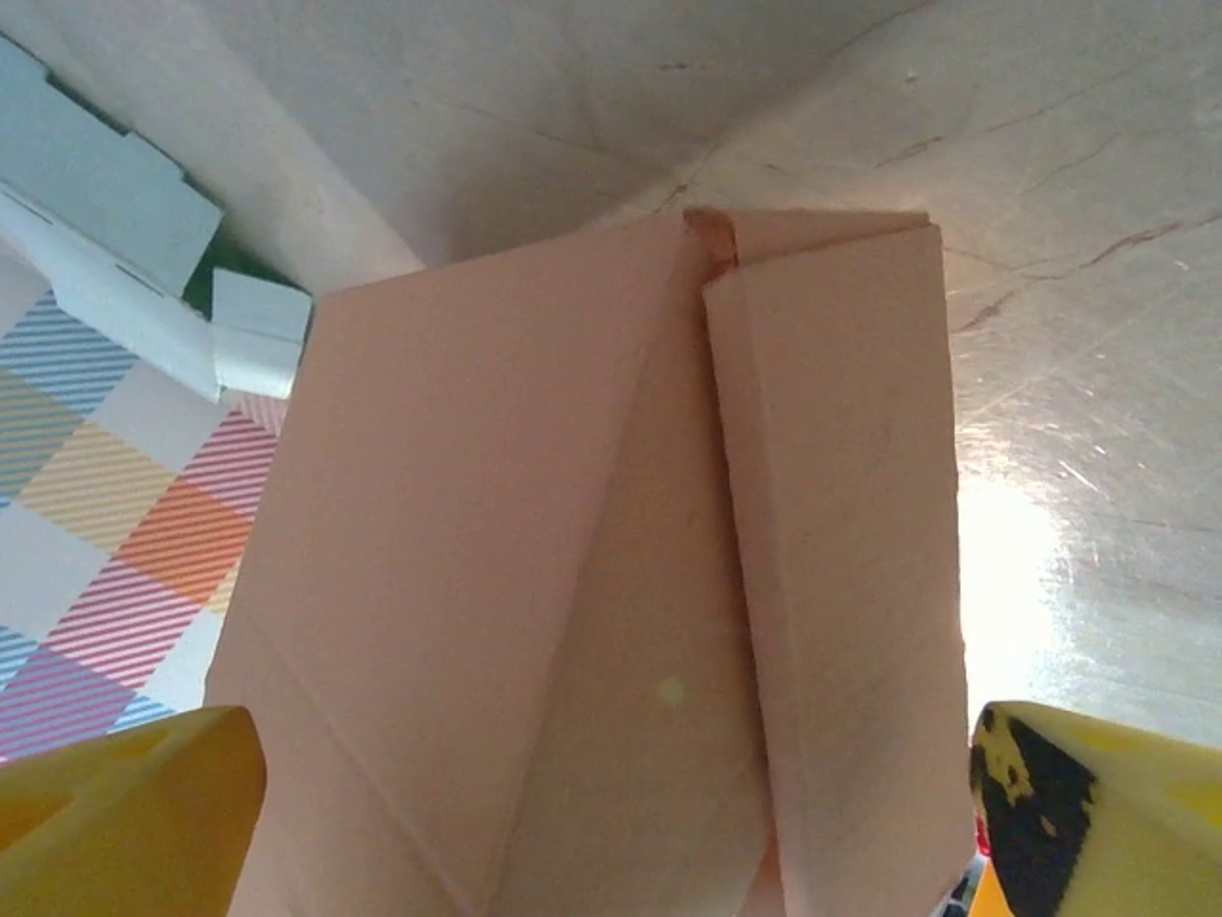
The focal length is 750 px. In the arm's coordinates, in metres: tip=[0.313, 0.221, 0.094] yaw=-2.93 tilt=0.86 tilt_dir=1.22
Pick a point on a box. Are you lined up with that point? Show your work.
Box: pixel (575, 575)
Where the gripper would land, going straight down: (878, 268)
Gap right in the picture: about -0.010 m
Gap up in the picture: about 0.028 m (as if seen from straight overhead; perspective puts the point's pixel below the landing spot)
Picture right, in the arm's axes = (cos(yaw), sin(yaw)) = (cos(-2.93), sin(-2.93)) = (-0.978, -0.210)
Picture up, in the arm's axes = (-sin(yaw), cos(yaw)) = (0.210, -0.978)
Move = gap right * picture right + gap up * picture up = -0.010 * (-0.978, -0.210) + 0.028 * (0.210, -0.978) = (0.016, -0.025) m
Goal = tip + move = (0.313, 0.221) + (0.016, -0.025) = (0.329, 0.196) m
Length of the move = sqrt(0.016^2 + (-0.025)^2) = 0.030 m
Lined up (within 0.02 m)? 0.030 >= 0.02, so no
